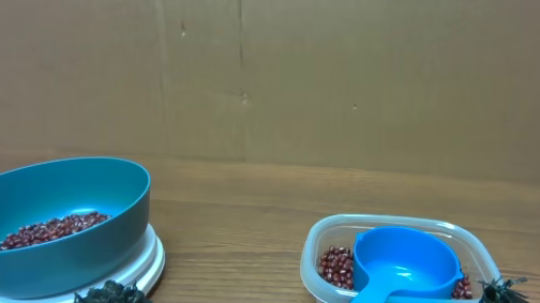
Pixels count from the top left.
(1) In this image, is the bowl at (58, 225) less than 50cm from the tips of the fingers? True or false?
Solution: True.
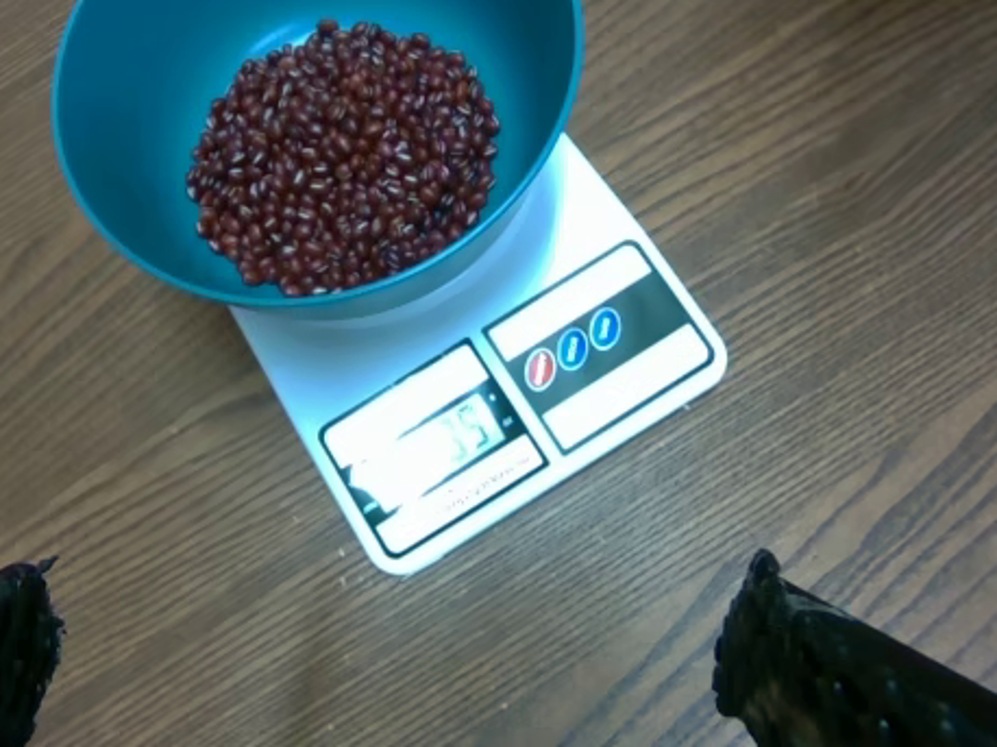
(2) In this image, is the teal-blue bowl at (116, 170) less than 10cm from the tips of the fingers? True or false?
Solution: False.
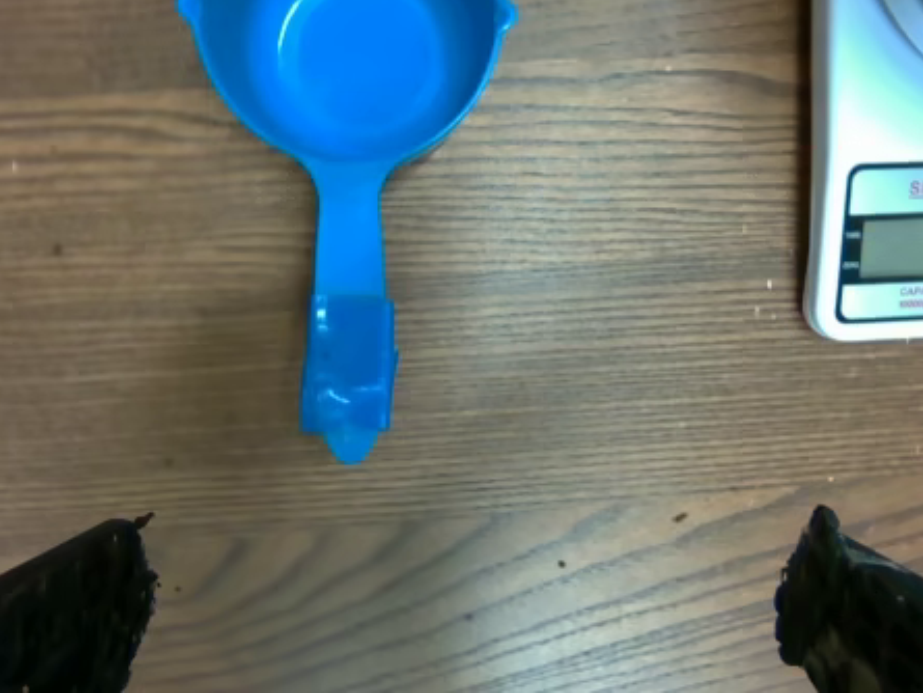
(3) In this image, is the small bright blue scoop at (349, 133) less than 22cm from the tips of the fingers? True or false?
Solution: True.
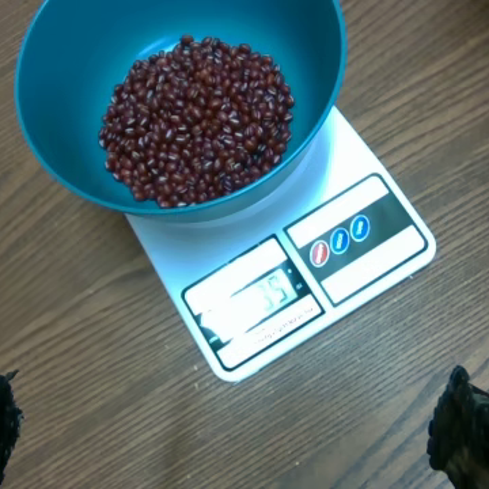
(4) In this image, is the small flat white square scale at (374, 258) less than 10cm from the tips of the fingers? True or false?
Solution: False.
